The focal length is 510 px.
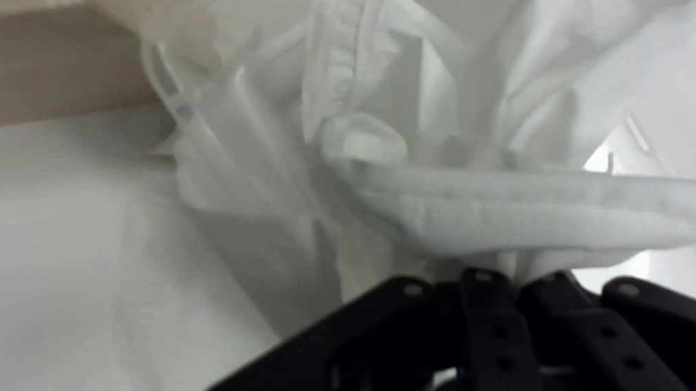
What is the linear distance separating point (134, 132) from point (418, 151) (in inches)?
6.30

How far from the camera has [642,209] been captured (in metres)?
0.116

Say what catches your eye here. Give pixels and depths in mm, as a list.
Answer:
- crumpled white wipe (532, 213): 117 mm

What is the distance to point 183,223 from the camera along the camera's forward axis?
24.9 cm

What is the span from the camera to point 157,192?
9.71 inches

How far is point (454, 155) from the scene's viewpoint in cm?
13.2

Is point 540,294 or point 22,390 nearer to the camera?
point 540,294

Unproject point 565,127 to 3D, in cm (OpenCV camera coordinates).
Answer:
(5.6, -1.8, 12.8)

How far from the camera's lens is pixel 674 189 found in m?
0.115

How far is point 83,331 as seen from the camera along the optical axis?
0.251 metres

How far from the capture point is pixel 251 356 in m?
0.256

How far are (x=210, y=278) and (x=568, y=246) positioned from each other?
0.181 metres

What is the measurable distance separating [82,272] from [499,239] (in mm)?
207

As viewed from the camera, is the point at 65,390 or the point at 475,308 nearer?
the point at 475,308

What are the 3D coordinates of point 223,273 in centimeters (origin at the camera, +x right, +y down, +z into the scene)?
(-5.9, 3.8, 25.2)

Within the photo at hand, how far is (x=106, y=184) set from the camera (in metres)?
0.246

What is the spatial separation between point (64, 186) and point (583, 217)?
0.740 feet

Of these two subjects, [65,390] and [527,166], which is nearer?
[527,166]
